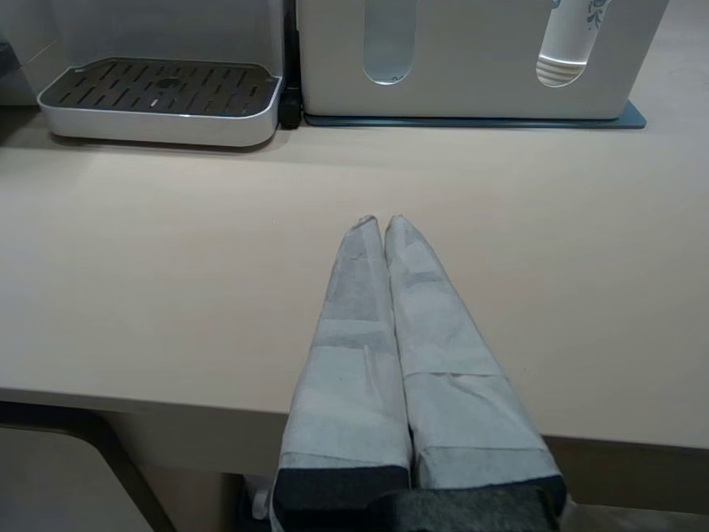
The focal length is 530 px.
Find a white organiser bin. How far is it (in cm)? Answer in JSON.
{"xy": [471, 80], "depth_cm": 43.2}
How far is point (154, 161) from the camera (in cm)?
41.1
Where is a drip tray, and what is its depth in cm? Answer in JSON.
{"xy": [194, 88], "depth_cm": 43.8}
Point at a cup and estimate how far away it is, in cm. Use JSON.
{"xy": [573, 29], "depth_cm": 41.2}
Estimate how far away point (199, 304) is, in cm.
30.8
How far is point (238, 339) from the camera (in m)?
0.291
